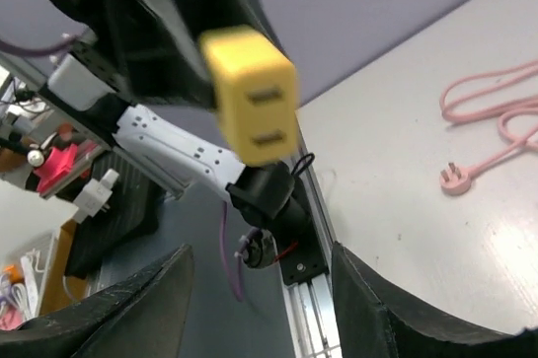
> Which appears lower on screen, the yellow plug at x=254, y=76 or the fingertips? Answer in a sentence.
The fingertips are lower in the frame.
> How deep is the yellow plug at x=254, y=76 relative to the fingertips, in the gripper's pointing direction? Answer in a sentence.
The forward distance from the fingertips along the gripper's pointing direction to the yellow plug at x=254, y=76 is 0.040 metres.
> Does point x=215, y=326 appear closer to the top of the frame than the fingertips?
No.
